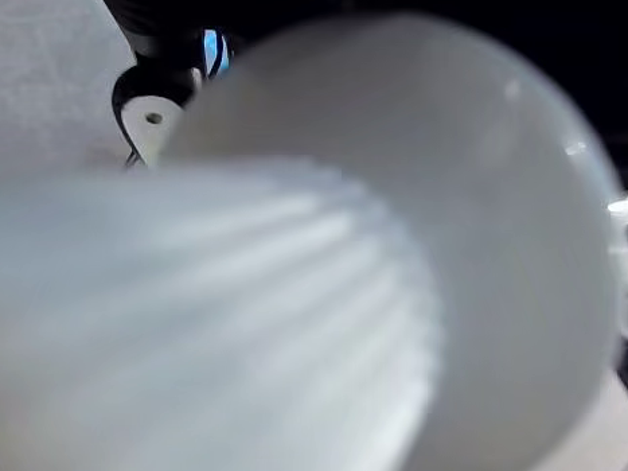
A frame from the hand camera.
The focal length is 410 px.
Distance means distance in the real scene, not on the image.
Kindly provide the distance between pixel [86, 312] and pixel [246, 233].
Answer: ~2.2 centimeters.
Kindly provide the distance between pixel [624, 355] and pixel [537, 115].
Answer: ~28.2 centimeters.
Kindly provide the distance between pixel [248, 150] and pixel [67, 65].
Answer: ~37.9 centimeters.
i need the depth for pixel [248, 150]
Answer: ~7.1 centimeters.
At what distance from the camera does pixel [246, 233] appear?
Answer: ~6.2 centimeters.
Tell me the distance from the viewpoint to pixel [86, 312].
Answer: ~5.3 centimeters.
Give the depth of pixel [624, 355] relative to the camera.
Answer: ~25.6 centimeters.
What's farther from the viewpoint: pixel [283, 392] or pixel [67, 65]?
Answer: Pixel [67, 65].
